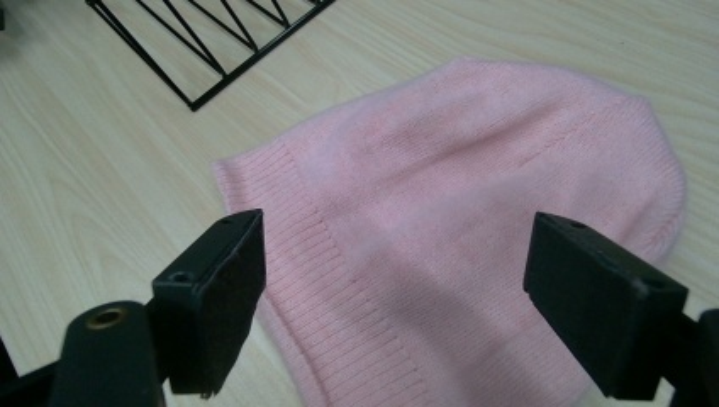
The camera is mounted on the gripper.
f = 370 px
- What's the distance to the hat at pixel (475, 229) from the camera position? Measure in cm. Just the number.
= 16.6
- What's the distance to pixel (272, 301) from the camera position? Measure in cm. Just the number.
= 17.3
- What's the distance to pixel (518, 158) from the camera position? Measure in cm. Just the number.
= 18.5
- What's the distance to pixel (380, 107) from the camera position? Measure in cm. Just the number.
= 19.5
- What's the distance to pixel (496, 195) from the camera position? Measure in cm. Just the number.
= 17.2
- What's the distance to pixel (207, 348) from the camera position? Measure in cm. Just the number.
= 6.6
